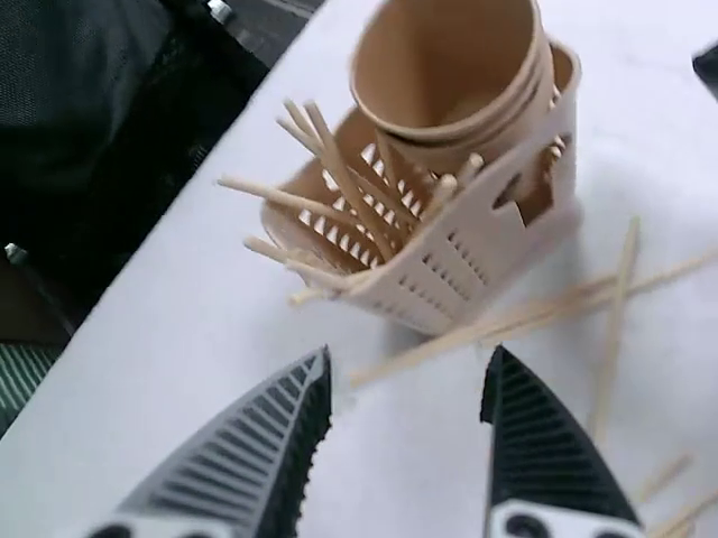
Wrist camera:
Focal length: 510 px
how far away is the point at <594, 510> from the camera in this shot
A: 8cm
B: 5cm
Answer: A
Estimate depth: the point at <116, 428>.
A: 79cm
B: 49cm
Answer: B
If I'm looking through this camera, how far away is the point at <192, 250>?
A: 107cm
B: 23cm
C: 50cm
Answer: C
How much further from the lens than the point at <174, 354> is the point at <103, 72>?
A: 29cm
B: 57cm
C: 8cm
D: 15cm
Answer: D
which is deeper the point at <26, 75> or the point at <673, 458>
A: the point at <673, 458>
B: the point at <26, 75>
Answer: B
How far do you reckon the point at <103, 72> is from the point at <594, 510>?
A: 21cm
B: 38cm
C: 71cm
D: 11cm
Answer: C
